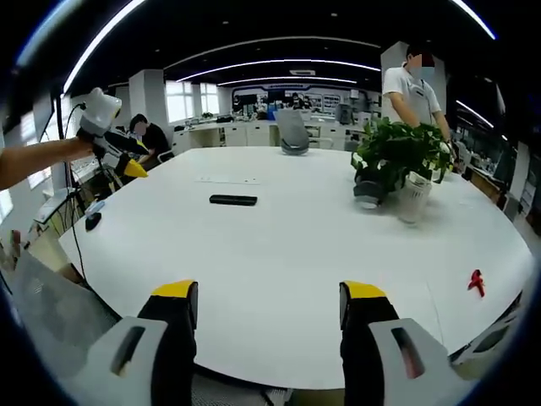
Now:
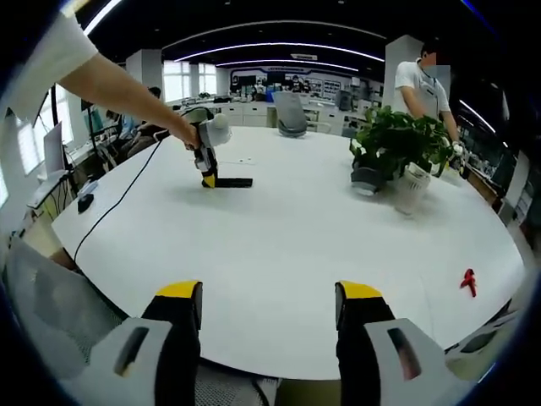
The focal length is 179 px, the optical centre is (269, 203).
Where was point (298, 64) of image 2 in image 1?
[297, 80]
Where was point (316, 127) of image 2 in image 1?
[318, 143]
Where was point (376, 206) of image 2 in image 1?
[380, 218]
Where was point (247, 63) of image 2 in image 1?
[247, 81]
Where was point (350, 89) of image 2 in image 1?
[349, 102]
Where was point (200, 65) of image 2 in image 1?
[202, 85]
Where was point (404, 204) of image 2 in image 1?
[407, 213]
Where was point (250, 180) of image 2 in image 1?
[255, 198]
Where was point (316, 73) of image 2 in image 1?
[315, 88]
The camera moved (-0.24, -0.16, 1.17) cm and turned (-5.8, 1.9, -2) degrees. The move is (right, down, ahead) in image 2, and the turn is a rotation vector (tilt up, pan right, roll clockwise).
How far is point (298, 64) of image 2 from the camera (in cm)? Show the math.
Match in image 1: (297, 80)
Lens distortion: too large to triangulate
Depth by eye ≈ 417.4 cm
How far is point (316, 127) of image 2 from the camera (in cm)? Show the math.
Match in image 1: (318, 143)
Lens distortion: too large to triangulate
Depth by eye ≈ 228.6 cm
